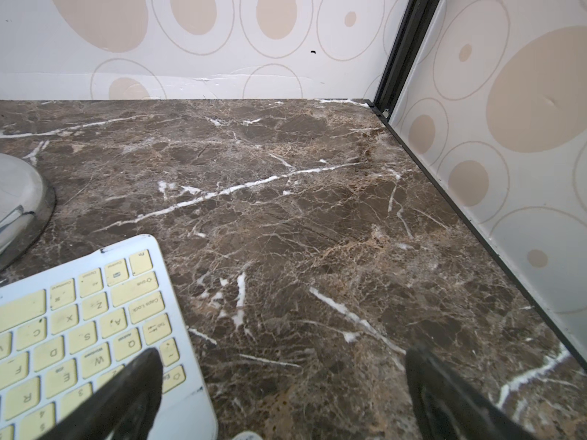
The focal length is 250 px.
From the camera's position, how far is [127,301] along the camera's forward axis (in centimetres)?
16.5

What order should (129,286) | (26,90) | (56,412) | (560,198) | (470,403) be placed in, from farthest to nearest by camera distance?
(26,90), (560,198), (129,286), (56,412), (470,403)

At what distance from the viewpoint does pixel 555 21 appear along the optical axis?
0.24m

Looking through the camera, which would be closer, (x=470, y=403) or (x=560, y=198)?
(x=470, y=403)

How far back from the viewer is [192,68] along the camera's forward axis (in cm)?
36.5

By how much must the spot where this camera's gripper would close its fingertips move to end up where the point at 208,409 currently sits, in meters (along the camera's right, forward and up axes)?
(-0.044, 0.040, -0.048)

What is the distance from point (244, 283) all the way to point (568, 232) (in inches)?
12.00

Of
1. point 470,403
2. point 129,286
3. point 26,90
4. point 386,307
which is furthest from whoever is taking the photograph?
point 26,90

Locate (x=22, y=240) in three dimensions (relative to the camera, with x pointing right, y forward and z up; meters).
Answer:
(-0.207, 0.178, -0.014)

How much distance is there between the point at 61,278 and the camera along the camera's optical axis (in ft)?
0.55

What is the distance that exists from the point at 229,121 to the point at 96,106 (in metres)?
0.18

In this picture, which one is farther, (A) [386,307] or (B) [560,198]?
(B) [560,198]

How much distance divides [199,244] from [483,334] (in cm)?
22.9

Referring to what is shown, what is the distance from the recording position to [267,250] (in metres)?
0.21

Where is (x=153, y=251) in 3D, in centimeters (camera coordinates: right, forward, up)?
(-11.2, 19.0, -2.3)

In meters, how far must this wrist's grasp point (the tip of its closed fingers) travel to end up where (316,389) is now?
0.08

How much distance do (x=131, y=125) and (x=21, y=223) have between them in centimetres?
16.6

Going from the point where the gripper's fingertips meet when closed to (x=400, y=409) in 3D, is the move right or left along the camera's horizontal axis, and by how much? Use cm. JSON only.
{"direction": "right", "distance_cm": 6.8}

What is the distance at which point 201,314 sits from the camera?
17.0 centimetres

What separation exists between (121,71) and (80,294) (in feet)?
1.07

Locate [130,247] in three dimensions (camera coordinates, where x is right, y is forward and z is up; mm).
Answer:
(-130, 189, -20)

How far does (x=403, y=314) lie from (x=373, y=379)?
5.2 cm

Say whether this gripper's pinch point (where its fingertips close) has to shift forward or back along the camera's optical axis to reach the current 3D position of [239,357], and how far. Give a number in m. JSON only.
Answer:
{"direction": "forward", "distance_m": 0.062}

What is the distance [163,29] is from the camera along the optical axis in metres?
0.33

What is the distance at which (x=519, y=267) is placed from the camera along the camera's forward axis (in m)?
0.28

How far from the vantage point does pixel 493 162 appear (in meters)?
0.30

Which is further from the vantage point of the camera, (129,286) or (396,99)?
(396,99)
